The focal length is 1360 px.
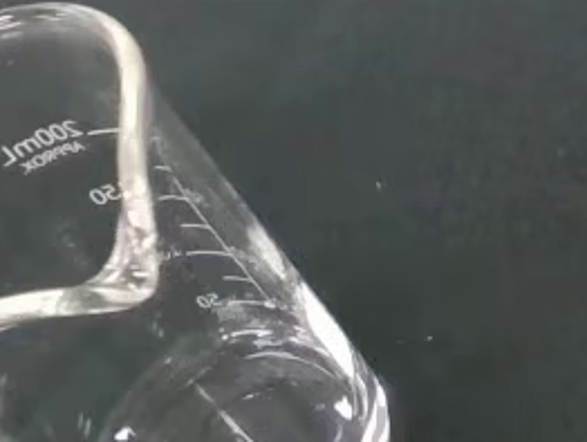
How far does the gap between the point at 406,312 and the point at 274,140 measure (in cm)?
7.3

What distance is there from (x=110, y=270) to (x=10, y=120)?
0.063 metres

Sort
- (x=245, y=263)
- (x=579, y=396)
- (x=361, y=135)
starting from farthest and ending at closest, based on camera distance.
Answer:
(x=361, y=135), (x=579, y=396), (x=245, y=263)

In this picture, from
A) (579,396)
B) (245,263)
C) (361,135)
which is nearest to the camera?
(245,263)

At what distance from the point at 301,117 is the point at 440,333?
3.30 inches

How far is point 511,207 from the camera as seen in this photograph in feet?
0.946

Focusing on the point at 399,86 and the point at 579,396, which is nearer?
the point at 579,396

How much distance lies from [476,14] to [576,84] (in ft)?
0.135

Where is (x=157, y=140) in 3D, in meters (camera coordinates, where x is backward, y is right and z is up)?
(-0.205, -0.020, 0.012)

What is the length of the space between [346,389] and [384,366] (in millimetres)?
27

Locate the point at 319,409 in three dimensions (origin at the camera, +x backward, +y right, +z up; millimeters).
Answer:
(-246, 5, -34)

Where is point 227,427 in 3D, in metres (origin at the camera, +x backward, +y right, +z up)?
(-0.244, -0.012, -0.037)

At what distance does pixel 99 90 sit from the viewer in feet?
0.763

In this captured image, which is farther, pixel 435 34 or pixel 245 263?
pixel 435 34

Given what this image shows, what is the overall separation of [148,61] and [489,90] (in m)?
0.109

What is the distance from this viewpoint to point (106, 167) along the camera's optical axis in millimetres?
250

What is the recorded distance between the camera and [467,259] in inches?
11.18

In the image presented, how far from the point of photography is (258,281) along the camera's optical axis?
227 mm

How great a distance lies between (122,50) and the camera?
0.684 feet

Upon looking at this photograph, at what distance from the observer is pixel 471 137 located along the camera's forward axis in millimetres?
307

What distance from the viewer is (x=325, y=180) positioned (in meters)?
0.319

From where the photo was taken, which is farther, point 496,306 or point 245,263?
point 496,306

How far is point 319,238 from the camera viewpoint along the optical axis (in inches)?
12.10
